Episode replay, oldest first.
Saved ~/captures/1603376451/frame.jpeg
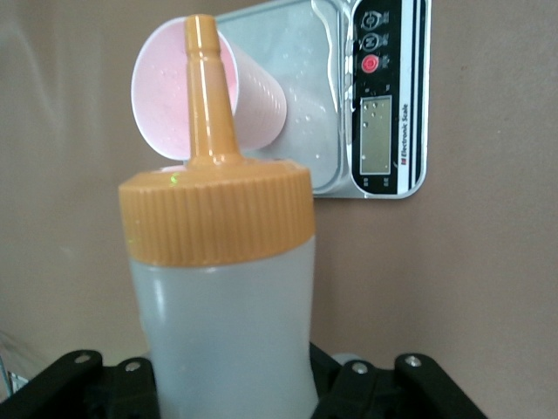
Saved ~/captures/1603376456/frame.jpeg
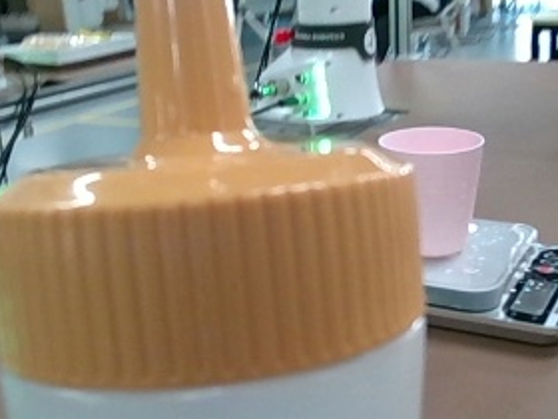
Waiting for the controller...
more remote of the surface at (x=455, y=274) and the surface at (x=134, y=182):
the surface at (x=455, y=274)
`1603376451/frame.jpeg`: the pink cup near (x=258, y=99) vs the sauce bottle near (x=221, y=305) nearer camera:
the sauce bottle
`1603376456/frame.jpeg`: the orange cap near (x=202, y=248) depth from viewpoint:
7 centimeters
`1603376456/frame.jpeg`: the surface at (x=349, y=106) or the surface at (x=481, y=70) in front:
the surface at (x=349, y=106)
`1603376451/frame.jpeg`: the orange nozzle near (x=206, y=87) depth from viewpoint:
9 centimeters
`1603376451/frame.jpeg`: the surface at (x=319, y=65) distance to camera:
24 centimeters
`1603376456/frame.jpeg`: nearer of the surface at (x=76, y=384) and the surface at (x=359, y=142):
the surface at (x=76, y=384)
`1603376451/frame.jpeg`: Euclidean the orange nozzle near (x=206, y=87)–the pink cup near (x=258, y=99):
12 centimeters
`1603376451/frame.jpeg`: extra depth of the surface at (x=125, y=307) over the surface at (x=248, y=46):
15 centimeters
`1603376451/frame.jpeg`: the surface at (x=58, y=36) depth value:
41 centimeters
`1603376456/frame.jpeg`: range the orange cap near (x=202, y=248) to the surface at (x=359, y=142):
100 centimeters
